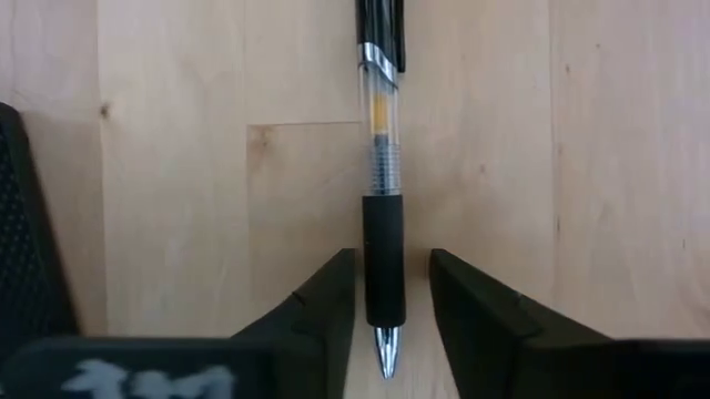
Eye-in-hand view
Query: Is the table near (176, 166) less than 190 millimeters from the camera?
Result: yes
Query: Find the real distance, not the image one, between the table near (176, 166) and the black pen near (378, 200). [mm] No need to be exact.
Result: ~62 millimeters
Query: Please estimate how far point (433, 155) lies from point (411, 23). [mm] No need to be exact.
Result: It comes to 40 millimeters.
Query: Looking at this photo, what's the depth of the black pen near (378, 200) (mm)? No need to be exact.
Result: About 100 millimeters from the camera.
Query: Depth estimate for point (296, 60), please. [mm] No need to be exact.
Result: The depth is 107 millimeters.
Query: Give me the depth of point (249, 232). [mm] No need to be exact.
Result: 108 millimeters from the camera.
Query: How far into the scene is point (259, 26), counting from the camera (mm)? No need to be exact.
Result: I'd say 107 millimeters.
